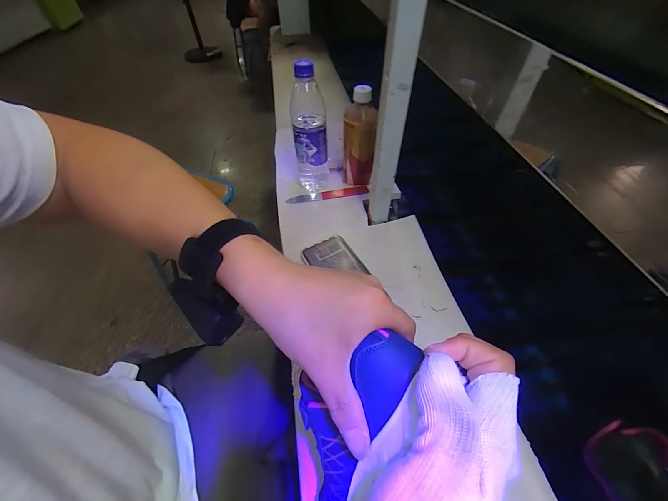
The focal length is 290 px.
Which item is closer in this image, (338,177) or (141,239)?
(141,239)

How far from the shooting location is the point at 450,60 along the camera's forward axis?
1.491 feet

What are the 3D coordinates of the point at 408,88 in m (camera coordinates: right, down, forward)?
(0.091, -0.200, 0.353)

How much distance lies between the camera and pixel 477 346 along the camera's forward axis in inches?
7.00

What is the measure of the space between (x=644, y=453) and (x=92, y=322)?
5.379 ft

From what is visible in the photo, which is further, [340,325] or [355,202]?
[355,202]

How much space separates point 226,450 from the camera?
1.420 feet

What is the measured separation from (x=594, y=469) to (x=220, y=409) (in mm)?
504

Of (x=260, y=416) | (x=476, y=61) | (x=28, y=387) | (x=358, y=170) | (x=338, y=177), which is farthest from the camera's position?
(x=338, y=177)

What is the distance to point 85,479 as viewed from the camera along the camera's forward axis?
25.6 centimetres

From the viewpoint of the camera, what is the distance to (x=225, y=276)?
0.215 meters

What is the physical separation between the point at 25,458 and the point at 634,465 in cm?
55.4

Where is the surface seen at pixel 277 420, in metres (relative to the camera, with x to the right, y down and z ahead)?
(-0.101, 0.304, 0.511)

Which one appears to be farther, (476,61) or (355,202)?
(355,202)

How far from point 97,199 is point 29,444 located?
0.650ft

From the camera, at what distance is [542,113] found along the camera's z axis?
19.96 inches

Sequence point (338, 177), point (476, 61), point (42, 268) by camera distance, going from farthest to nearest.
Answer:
1. point (42, 268)
2. point (338, 177)
3. point (476, 61)

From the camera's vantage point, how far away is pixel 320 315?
20.3 centimetres

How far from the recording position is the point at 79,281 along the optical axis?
4.102ft

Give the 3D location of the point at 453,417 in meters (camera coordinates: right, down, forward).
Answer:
(0.057, 0.080, 0.137)

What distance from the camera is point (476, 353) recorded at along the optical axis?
0.176 meters

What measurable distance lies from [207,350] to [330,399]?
43.1cm
